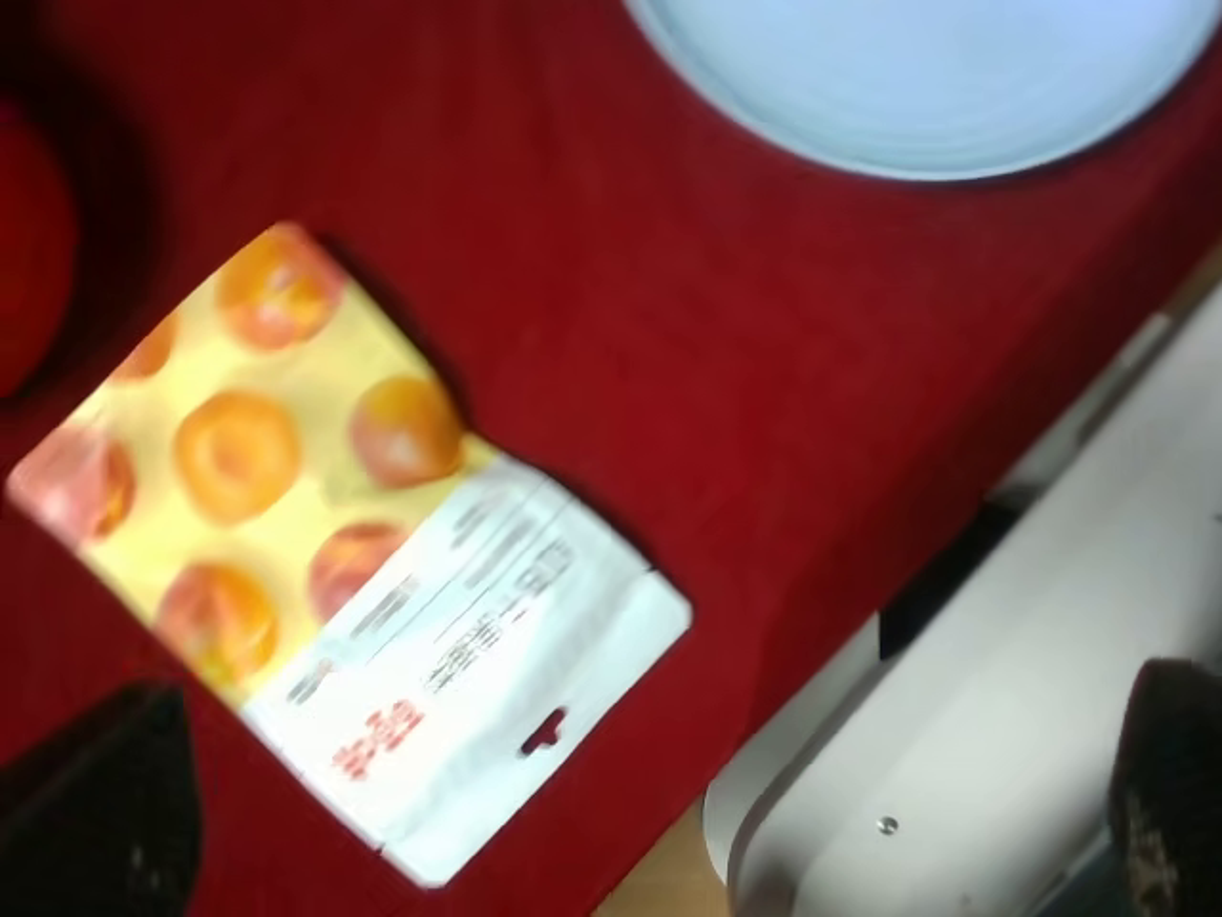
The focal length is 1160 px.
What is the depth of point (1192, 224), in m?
0.420
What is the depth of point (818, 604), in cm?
41.6
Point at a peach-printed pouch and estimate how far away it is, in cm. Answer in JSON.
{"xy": [392, 597], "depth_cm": 40.9}
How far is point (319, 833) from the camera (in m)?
0.416
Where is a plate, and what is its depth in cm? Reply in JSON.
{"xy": [936, 90], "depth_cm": 41.9}
